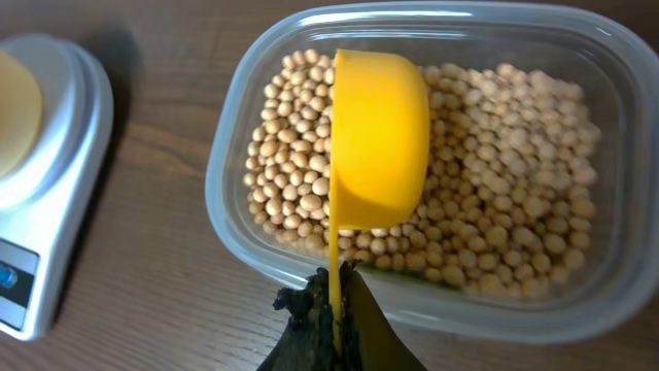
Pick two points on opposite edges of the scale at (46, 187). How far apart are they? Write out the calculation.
Actual size ≈ 20.1 cm
Opposite edges: (56, 39), (56, 308)
Size in the image = 308 - 39 = 269 px
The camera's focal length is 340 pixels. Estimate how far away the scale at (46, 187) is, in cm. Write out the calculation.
Distance = focal length * actual size / size in the image = 340 * 20.1 / 269 = 25.4 cm
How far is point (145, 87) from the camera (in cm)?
26.7
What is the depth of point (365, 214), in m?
0.104
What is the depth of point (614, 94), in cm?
11.4
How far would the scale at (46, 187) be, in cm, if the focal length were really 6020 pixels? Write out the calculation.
Distance = focal length * actual size / size in the image = 6020 * 20.1 / 269 = 449.8 cm
